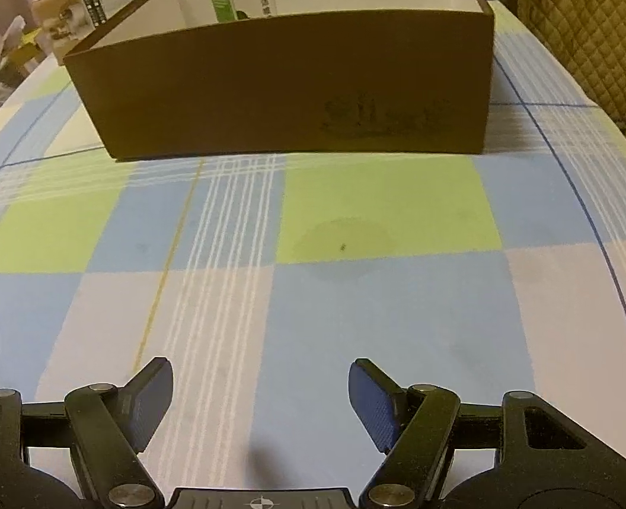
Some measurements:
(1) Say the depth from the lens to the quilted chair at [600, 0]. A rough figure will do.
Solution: 589 mm
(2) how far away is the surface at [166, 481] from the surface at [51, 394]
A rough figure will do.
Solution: 101 mm
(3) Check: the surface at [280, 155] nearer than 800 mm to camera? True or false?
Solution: true
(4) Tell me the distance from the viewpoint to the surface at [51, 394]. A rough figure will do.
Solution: 233 mm
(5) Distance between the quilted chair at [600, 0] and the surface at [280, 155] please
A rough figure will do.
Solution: 723 mm
